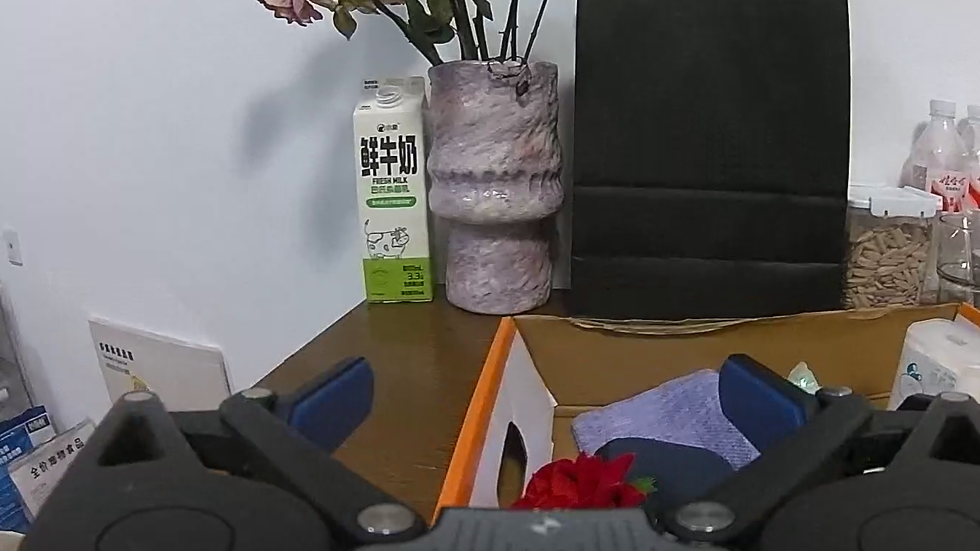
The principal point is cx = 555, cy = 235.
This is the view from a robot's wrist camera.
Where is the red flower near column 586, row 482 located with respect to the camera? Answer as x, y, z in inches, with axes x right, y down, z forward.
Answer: (0.6, 3.8, 7.3)
